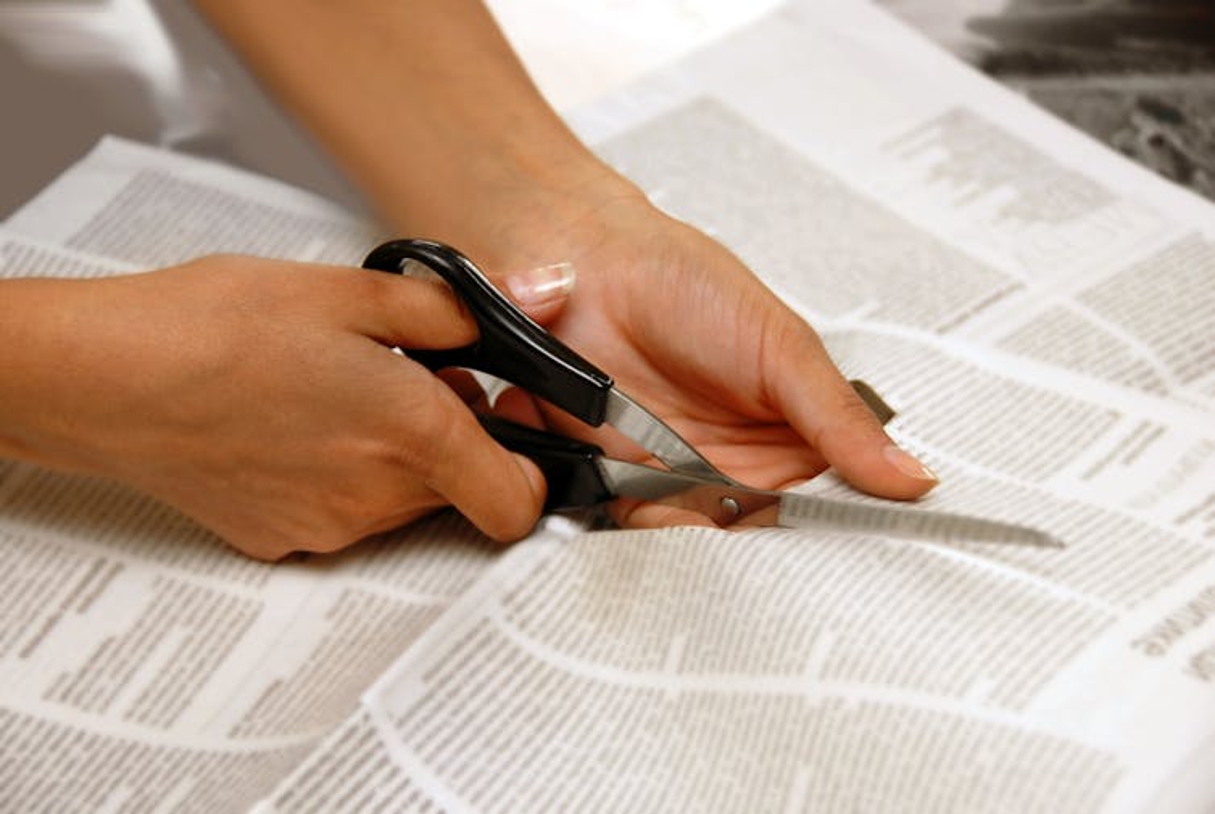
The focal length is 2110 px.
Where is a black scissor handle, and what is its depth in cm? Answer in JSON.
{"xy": [501, 334], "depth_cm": 55.5}
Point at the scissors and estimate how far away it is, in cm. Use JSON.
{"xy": [638, 424], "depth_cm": 55.8}
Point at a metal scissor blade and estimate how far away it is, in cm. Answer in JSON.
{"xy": [808, 510], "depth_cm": 54.4}
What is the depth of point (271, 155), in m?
0.726
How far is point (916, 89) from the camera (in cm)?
73.0
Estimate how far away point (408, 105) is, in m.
0.667
